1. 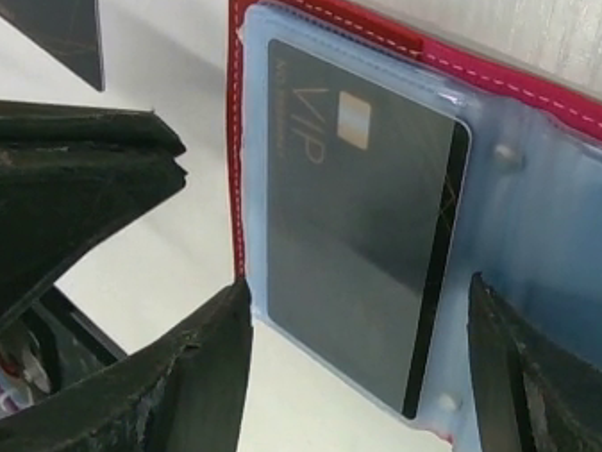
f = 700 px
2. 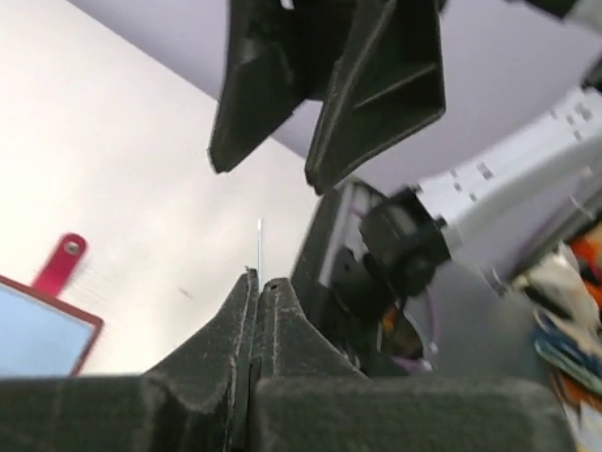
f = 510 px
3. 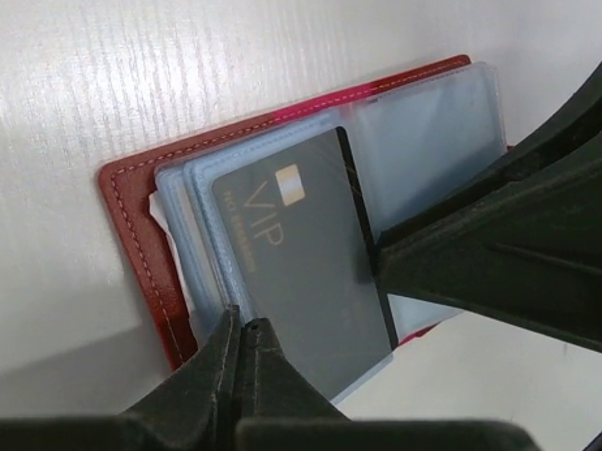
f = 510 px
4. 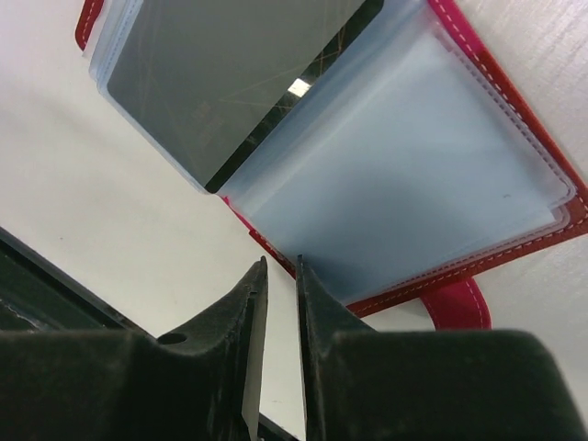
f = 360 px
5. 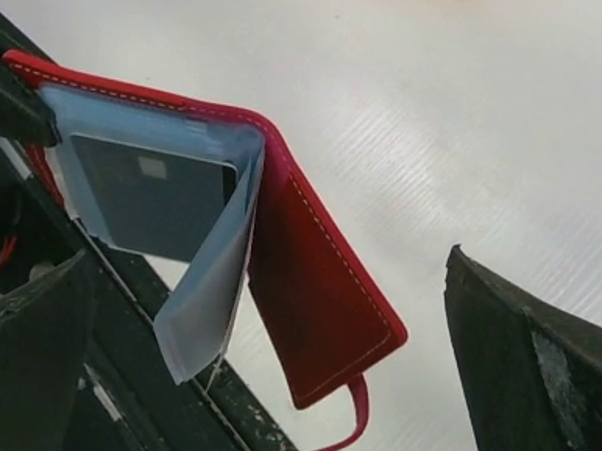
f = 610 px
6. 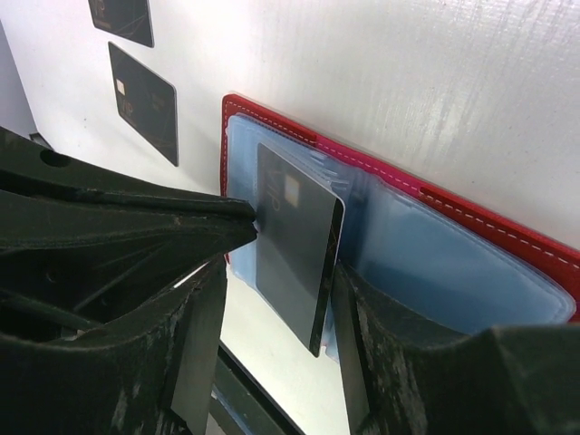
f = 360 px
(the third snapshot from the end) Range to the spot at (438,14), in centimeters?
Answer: 9.2 centimetres
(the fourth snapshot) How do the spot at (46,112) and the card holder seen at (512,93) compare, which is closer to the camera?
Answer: the card holder seen at (512,93)
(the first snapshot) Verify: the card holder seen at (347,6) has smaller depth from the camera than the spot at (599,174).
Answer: nope
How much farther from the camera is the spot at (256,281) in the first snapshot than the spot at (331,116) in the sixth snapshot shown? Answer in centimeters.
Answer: 7.4 centimetres
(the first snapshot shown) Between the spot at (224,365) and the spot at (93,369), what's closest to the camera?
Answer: the spot at (224,365)
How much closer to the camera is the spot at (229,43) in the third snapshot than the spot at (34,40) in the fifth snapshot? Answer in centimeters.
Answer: 46.5 centimetres
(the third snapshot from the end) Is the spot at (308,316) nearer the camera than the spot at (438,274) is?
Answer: yep
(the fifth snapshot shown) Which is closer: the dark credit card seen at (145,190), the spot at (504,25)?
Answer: the dark credit card seen at (145,190)
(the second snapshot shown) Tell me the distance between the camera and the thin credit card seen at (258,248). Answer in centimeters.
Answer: 55.7 centimetres
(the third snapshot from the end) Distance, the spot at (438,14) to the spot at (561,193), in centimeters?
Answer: 6.1 centimetres
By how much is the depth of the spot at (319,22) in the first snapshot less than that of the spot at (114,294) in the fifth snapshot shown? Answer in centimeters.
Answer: 37.9 centimetres
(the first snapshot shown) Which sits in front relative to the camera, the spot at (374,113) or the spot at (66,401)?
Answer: the spot at (66,401)
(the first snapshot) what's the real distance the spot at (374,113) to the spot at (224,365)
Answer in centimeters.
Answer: 5.7 centimetres
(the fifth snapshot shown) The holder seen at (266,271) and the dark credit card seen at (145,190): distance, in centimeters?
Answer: 4.8 centimetres
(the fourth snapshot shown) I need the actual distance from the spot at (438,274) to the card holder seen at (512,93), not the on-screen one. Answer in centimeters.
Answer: 6.4 centimetres
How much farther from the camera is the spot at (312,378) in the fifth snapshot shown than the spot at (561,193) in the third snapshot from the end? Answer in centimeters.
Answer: 10.0 centimetres
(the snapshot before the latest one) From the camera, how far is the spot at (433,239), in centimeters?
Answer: 44.8 centimetres
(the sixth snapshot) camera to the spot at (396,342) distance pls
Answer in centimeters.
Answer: 6.3 centimetres
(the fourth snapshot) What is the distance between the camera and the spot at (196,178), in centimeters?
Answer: 13.5 centimetres
